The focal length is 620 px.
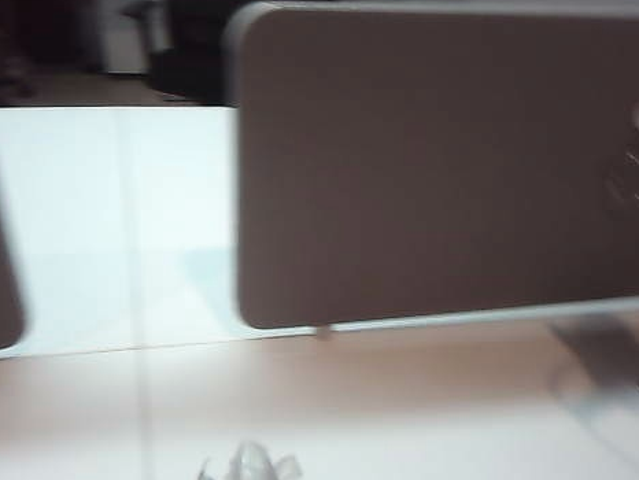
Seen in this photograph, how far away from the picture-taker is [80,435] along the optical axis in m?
0.543

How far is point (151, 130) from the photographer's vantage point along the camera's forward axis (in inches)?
44.84

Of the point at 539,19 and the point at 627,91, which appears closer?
the point at 539,19

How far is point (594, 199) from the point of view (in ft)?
2.202

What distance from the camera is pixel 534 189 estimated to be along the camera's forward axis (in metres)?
0.642

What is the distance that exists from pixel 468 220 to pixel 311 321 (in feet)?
0.629

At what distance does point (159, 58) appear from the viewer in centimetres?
261.7

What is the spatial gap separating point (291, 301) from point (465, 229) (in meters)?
0.192

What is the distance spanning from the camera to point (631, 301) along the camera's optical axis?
81.3cm

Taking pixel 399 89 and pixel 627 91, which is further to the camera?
pixel 627 91

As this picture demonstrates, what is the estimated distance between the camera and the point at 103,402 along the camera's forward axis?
580mm

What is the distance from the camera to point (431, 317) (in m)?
0.700

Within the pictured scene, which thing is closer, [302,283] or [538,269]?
[302,283]

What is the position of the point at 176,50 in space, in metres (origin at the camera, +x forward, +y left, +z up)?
(2.600, 0.596, 0.789)

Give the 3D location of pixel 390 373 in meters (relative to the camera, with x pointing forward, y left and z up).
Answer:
(0.655, -0.074, -0.141)

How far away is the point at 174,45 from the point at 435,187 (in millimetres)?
2273

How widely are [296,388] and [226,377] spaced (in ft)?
0.237
